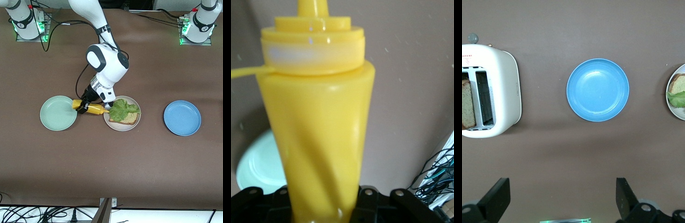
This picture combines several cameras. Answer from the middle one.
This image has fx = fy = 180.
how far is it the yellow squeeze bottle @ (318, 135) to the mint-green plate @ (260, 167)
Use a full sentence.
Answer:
As the crow flies, the yellow squeeze bottle @ (318, 135) to the mint-green plate @ (260, 167) is 9 inches.
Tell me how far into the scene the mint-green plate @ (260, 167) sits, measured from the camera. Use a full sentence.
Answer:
From the viewpoint of this photo, the mint-green plate @ (260, 167) is 11 inches away.
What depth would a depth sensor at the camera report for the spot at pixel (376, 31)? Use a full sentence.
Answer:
From the viewpoint of this photo, the spot at pixel (376, 31) is 9 inches away.
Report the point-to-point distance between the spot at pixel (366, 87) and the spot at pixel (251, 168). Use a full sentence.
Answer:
Going straight from the spot at pixel (366, 87) to the spot at pixel (251, 168) covers 8 inches.
